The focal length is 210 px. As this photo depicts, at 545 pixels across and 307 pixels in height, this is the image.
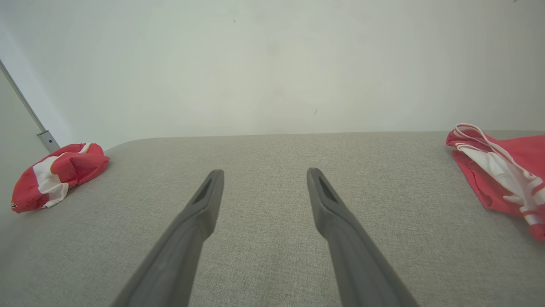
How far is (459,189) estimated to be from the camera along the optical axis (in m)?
0.225

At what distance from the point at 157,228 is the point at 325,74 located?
0.482 meters

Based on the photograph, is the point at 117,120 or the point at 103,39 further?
the point at 117,120

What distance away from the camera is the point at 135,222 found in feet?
0.869

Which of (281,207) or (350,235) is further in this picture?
(281,207)

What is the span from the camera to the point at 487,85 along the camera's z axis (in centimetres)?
42.2

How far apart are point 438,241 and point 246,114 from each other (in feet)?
1.812

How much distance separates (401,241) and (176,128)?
745mm

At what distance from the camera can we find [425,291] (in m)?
0.151

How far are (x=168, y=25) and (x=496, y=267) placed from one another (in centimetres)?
78.1

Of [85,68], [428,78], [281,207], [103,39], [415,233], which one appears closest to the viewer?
[415,233]

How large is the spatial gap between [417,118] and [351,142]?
26.5 cm

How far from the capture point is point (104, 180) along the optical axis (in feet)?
1.244

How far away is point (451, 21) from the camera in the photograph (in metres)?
0.391

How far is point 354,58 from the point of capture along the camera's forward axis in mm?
475

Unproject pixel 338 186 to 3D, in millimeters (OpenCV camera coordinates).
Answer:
(82, 22, 258)

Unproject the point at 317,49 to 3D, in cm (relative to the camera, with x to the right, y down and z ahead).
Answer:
(10.6, -28.2, 48.7)

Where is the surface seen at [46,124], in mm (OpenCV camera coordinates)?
(-1025, -201, 892)

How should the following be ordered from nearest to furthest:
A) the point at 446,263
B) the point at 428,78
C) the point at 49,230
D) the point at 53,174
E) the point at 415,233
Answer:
the point at 446,263 → the point at 415,233 → the point at 49,230 → the point at 53,174 → the point at 428,78

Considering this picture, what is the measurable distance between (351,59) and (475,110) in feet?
0.997

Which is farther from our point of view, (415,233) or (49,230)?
(49,230)

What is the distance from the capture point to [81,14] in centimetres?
62.3

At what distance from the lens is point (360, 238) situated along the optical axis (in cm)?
7.1
